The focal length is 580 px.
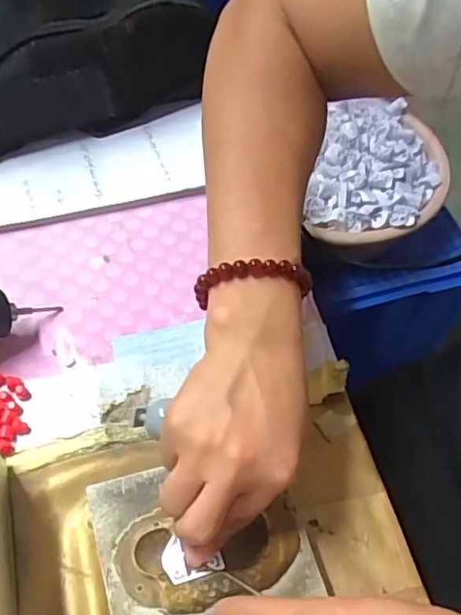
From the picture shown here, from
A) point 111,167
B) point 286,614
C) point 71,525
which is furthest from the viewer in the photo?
point 111,167

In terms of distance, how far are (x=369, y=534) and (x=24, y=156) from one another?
1.396 ft

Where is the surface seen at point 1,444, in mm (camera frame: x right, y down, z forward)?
(-147, 89, 363)

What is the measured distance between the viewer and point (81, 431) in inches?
14.78

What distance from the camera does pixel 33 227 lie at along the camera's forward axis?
19.14 inches

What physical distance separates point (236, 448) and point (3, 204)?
34.2 cm

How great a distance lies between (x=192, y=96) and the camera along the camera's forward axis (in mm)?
578

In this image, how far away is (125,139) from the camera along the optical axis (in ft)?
1.822

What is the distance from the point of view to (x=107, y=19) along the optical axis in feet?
1.723

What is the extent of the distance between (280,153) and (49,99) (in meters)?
0.275

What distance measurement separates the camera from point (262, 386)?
28.0cm

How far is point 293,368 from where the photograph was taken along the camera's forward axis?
29.1cm

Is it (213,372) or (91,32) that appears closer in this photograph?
(213,372)

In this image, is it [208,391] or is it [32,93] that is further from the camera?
[32,93]

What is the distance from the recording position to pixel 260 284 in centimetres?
30.5

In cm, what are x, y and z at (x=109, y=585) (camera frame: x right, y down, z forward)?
(-6.6, 15.2, 29.6)

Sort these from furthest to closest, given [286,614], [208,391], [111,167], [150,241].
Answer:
[111,167] → [150,241] → [208,391] → [286,614]

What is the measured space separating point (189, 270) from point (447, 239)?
0.729 meters

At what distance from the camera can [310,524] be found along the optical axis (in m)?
0.344

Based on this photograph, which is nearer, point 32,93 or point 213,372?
point 213,372

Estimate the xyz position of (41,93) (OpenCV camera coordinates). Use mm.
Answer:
(-155, -171, 514)

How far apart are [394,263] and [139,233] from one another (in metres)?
0.641

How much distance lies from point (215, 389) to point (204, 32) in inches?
15.29
